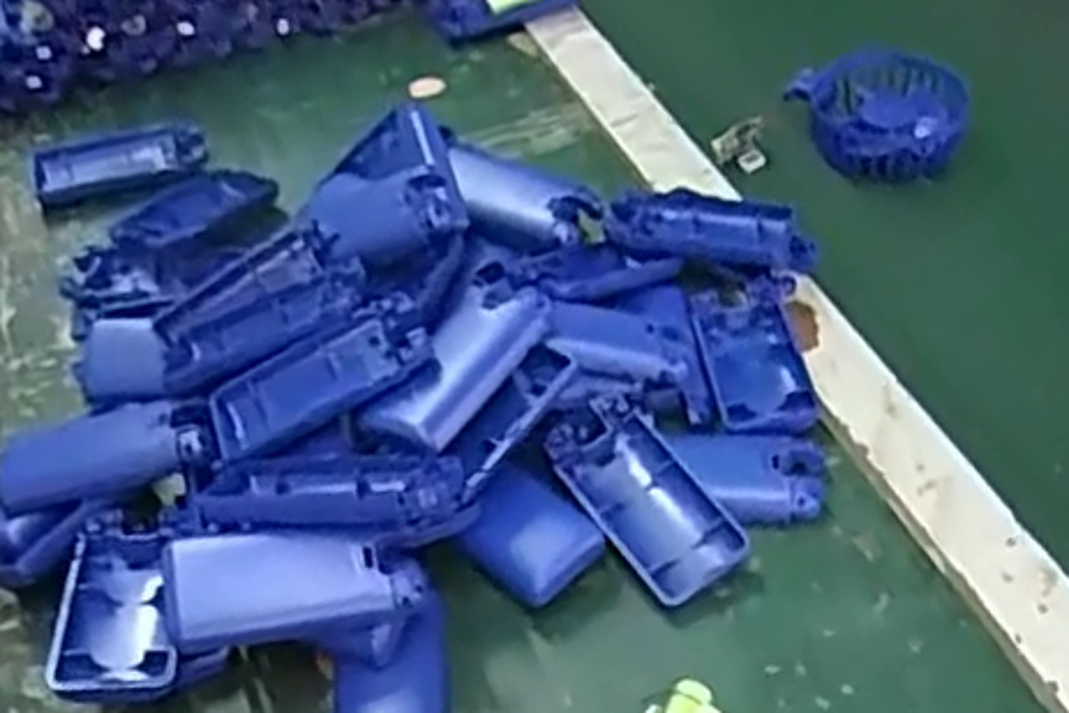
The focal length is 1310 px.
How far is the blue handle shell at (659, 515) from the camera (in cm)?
55.6
